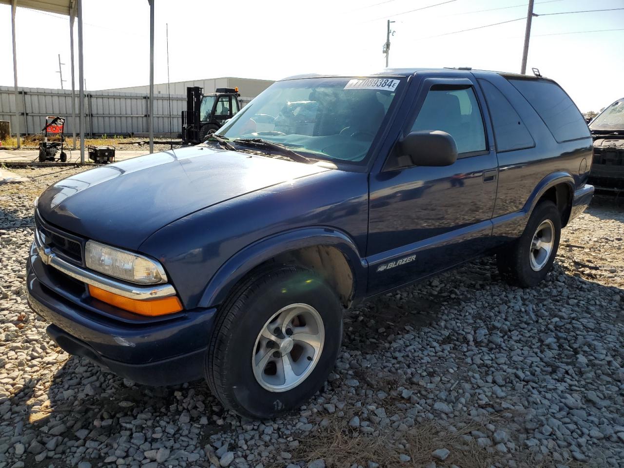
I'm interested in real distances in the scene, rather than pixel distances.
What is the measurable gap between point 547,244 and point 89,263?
4117mm

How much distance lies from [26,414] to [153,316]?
1.13 m

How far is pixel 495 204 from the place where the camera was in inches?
148

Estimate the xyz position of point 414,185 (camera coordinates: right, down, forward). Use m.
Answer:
(0.64, -0.31, 3.00)

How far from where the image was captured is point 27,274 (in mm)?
2732

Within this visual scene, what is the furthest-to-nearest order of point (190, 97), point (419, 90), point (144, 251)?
point (190, 97)
point (419, 90)
point (144, 251)

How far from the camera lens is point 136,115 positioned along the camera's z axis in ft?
90.0

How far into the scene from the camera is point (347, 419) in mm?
2623

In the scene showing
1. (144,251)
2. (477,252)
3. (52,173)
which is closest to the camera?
(144,251)

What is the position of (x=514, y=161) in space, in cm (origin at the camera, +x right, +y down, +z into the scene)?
(162, -58, 384)

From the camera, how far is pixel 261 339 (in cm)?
245

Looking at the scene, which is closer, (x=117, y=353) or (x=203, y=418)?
(x=117, y=353)

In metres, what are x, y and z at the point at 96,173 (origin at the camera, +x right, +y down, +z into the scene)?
(-1.35, -0.38, 3.00)

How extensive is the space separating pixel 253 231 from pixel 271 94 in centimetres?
192

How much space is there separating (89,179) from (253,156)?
0.99 meters

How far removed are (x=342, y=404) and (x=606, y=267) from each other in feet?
13.0

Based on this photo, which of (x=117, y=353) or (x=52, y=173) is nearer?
(x=117, y=353)

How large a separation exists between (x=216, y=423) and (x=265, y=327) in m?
0.62

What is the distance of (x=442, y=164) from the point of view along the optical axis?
279cm

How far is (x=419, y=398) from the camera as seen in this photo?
283 cm

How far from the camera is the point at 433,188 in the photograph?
123 inches

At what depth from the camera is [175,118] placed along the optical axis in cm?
2917

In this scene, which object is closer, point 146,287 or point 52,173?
point 146,287
